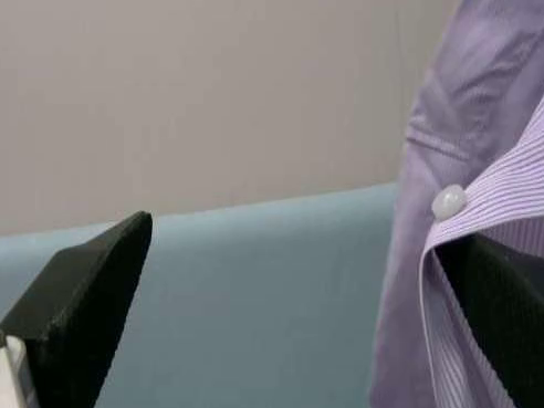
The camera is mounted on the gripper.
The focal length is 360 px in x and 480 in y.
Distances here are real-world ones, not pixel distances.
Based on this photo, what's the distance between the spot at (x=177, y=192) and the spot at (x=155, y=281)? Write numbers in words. seven inches
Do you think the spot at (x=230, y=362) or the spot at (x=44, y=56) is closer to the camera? the spot at (x=230, y=362)
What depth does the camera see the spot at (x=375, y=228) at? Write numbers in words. twenty-one inches
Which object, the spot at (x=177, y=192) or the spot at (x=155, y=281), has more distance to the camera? the spot at (x=177, y=192)
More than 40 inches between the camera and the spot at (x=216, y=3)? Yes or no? no
